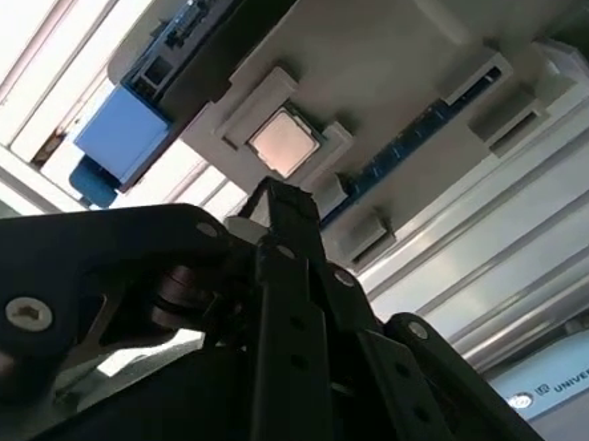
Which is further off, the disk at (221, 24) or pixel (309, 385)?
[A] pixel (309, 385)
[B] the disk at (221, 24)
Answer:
[B] the disk at (221, 24)
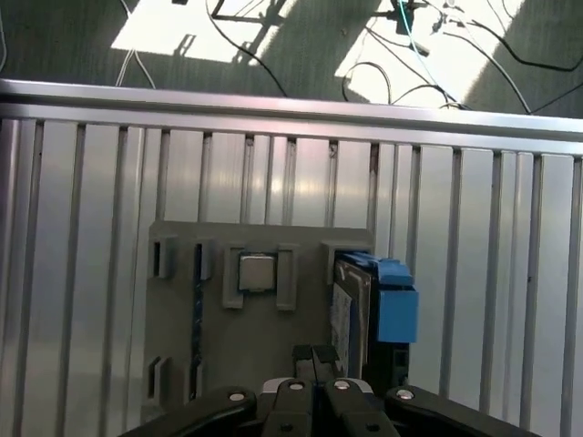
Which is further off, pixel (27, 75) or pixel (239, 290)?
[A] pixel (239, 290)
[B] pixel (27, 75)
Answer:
[B] pixel (27, 75)
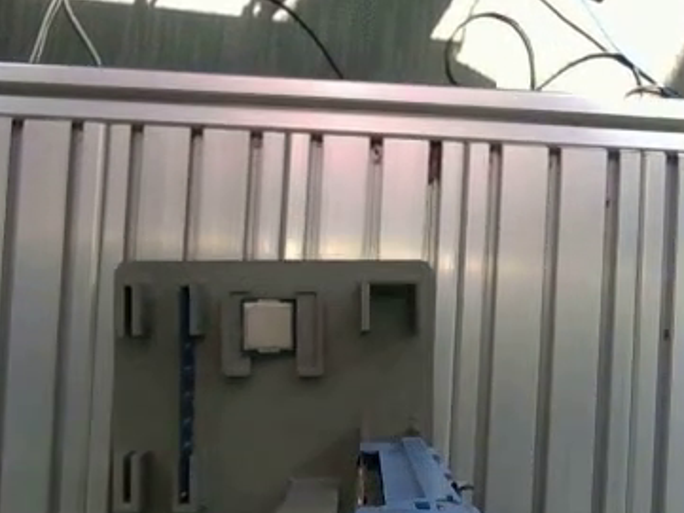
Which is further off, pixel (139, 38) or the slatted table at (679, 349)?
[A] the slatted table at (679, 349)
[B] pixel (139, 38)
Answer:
[B] pixel (139, 38)
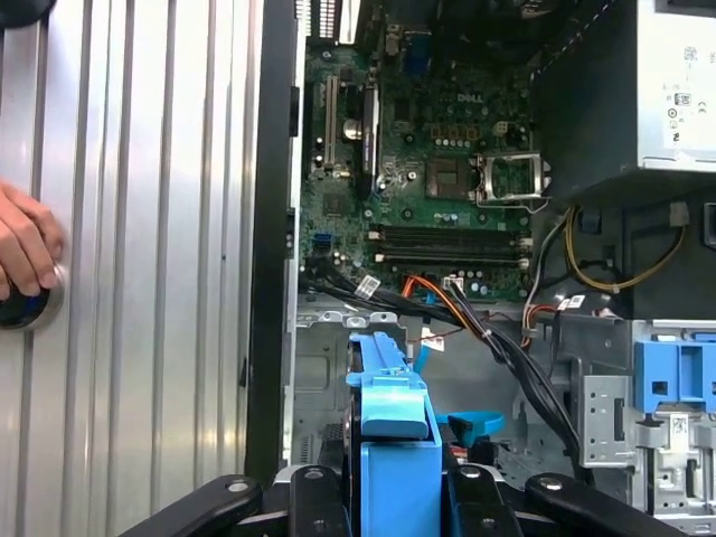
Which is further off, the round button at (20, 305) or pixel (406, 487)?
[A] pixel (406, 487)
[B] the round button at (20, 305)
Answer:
[B] the round button at (20, 305)
